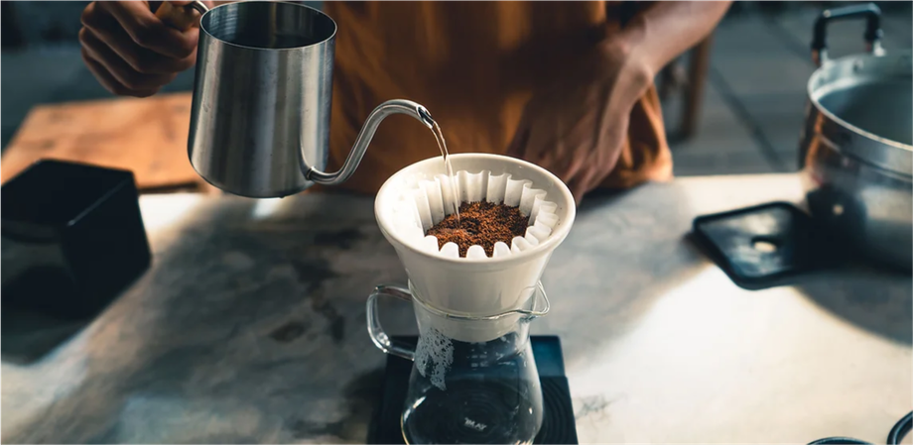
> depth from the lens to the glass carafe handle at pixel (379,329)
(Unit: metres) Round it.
0.59 metres
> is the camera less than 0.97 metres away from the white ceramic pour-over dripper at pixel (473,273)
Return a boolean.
True
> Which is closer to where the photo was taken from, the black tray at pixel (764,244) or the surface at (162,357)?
The surface at (162,357)
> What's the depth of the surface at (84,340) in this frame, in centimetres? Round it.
67 centimetres
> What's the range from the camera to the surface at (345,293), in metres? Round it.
0.72 metres
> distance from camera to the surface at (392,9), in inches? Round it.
30 inches
